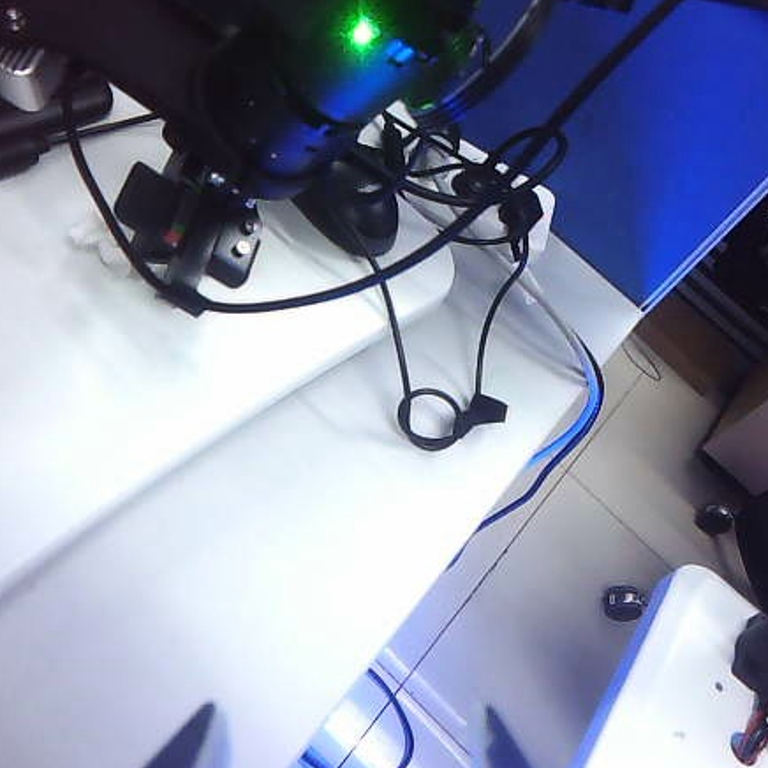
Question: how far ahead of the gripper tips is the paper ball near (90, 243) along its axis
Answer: Roughly 341 mm ahead of the tips.

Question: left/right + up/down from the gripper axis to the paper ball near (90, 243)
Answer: It's 170 mm to the left and 57 mm down in the gripper's frame.

